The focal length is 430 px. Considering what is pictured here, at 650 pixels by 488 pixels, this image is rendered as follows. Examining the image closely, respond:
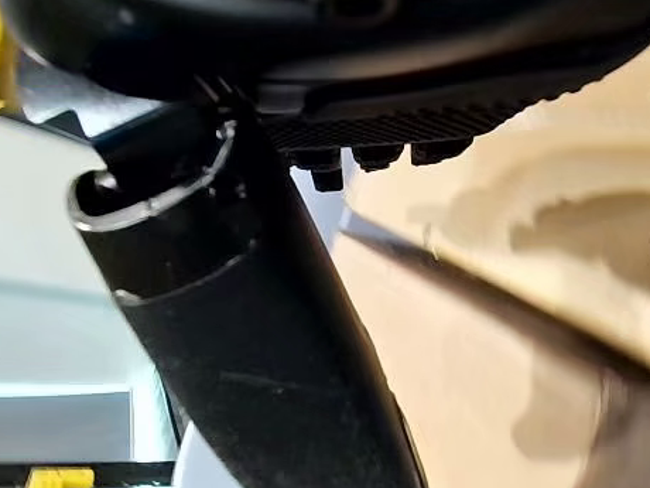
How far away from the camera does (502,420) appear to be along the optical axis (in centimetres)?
21.2

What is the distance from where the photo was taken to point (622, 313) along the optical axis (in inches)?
7.26

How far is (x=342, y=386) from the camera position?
66 millimetres

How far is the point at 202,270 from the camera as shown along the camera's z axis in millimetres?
56

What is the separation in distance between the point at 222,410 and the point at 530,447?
0.613 feet

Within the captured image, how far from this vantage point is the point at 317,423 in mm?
68

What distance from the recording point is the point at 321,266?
0.215ft

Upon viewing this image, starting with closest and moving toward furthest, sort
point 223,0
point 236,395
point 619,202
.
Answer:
point 223,0 < point 236,395 < point 619,202

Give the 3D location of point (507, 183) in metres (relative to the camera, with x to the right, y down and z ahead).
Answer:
(0.111, -0.036, 0.259)

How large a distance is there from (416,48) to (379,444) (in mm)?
62

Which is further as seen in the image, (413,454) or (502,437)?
(502,437)

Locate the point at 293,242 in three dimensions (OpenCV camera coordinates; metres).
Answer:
(-0.005, 0.000, 0.061)

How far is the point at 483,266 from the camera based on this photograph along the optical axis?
0.251m

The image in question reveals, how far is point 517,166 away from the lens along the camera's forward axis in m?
0.257

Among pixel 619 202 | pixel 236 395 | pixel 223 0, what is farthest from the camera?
pixel 619 202

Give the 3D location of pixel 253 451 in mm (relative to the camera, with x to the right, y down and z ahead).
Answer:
(-12, 35, 70)

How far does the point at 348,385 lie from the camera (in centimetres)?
6.7

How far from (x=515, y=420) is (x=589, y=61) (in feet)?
0.645

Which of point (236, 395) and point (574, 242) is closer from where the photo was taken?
point (236, 395)

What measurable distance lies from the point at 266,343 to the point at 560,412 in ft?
0.594

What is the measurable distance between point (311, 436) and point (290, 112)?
0.167ft

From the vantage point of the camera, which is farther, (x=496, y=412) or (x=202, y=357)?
(x=496, y=412)

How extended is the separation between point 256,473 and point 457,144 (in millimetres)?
80
